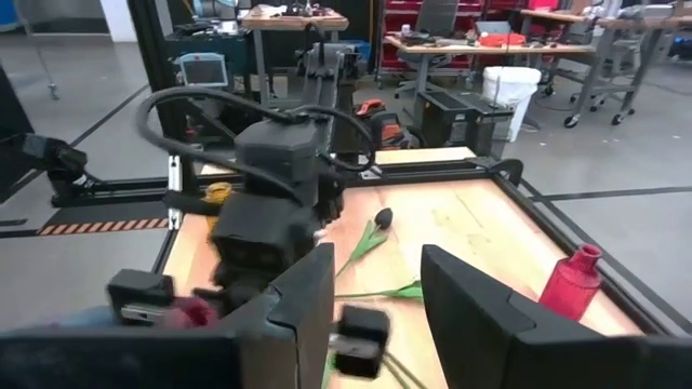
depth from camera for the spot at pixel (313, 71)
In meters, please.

0.408

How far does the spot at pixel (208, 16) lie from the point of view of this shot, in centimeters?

248.7

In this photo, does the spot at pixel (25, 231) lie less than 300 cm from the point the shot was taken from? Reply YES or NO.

YES

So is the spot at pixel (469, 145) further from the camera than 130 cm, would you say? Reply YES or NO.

YES

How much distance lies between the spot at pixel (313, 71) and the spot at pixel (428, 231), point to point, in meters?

0.417

